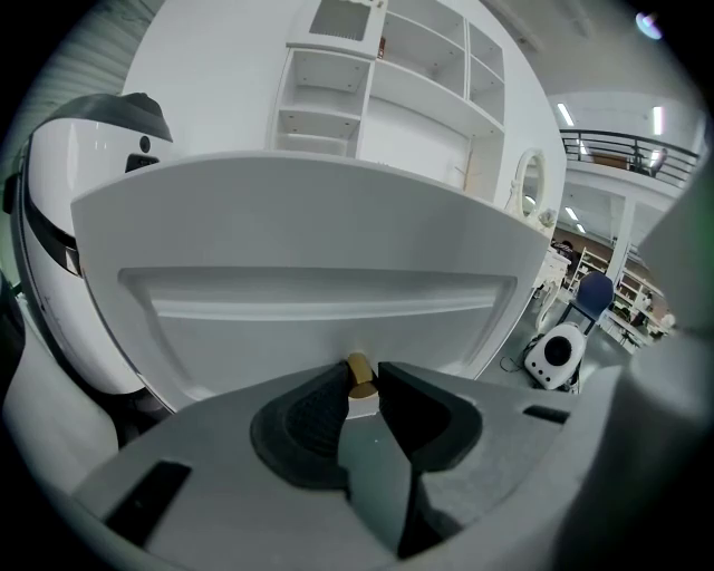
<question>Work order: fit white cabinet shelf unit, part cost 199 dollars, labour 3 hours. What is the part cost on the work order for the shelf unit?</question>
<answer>The part cost is 199 dollars.</answer>
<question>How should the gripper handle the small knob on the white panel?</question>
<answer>Grip it firmly and pull straight.</answer>
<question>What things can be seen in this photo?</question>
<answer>There is a white panel with a gold-coloured knob, black gripper fingers, white shelves, an oval mirror, a blue chair, a railing and a white and black machine.</answer>
<question>In terms of distance from the camera, by what margin does the small brass knob at 358,371 exceed the surface at 253,220? Give it in cm. Just the number.</question>
<answer>3.2</answer>
<question>Please report the distance between the lens and the surface at 275,358. Give it in cm. Just the number.</question>
<answer>10.2</answer>
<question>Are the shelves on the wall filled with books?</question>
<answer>No, the shelves on the wall are almost empty.</answer>
